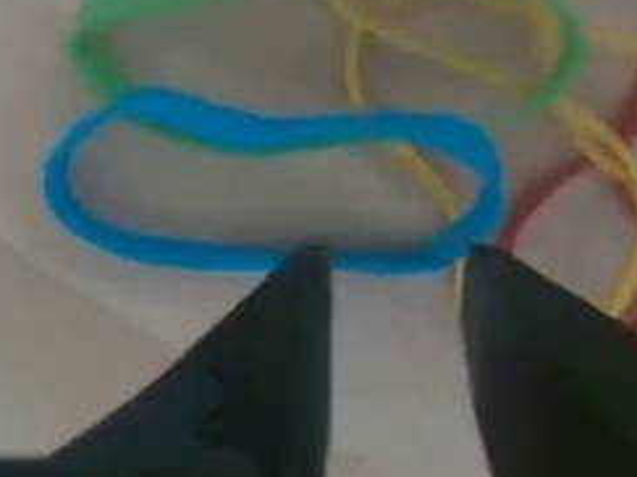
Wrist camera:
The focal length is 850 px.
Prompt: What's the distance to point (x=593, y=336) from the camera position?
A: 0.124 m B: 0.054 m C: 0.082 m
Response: C

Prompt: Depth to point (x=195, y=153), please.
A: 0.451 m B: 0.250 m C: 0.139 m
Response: C

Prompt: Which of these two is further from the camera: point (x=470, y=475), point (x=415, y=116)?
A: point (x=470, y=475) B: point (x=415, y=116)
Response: A

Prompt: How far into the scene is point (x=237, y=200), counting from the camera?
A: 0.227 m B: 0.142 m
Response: B

